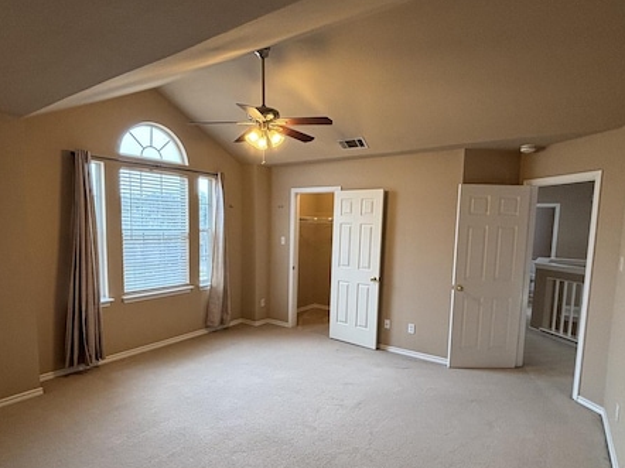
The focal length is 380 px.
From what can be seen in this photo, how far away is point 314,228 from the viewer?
7126 millimetres

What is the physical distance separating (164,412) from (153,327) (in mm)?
1750

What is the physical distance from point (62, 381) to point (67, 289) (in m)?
0.90

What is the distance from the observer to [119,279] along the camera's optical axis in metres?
4.19

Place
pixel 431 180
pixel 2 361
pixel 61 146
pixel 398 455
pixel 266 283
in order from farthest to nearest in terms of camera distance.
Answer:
pixel 266 283 > pixel 431 180 > pixel 61 146 > pixel 2 361 > pixel 398 455

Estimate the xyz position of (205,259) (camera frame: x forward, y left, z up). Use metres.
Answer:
(5.26, 1.50, -0.38)

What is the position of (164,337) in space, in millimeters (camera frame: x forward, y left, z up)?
(4720, 1898, -1339)

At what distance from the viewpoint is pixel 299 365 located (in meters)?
4.18

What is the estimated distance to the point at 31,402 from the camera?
311 centimetres

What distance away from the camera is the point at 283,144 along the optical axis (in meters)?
5.02

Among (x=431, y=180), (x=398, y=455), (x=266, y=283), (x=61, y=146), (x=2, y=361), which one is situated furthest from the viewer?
(x=266, y=283)

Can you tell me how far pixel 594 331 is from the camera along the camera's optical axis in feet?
11.4

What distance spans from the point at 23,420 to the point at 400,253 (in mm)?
4054

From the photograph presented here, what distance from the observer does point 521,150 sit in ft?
13.9

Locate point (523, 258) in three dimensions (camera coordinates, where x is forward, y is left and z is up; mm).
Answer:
(4176, -2289, -282)

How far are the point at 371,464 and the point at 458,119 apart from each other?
3.07 m

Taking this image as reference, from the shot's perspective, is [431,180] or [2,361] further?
[431,180]

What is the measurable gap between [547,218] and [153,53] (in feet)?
28.6

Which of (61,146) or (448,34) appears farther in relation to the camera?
(61,146)

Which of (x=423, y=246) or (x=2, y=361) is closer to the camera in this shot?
(x=2, y=361)

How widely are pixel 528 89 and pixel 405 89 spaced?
972 mm

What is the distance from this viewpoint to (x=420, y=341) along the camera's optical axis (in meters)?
4.55

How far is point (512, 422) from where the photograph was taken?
3051 millimetres
